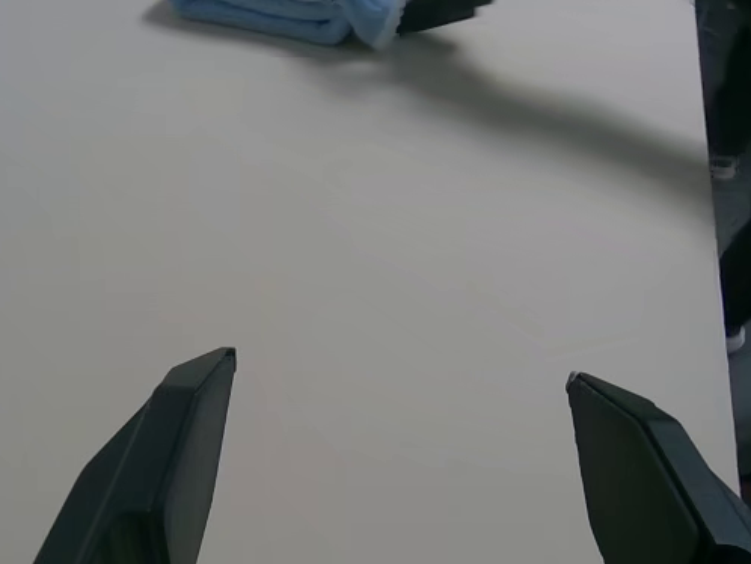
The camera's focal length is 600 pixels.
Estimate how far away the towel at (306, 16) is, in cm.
45.8
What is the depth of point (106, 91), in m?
0.40
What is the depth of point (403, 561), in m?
0.22
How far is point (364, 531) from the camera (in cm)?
22.8
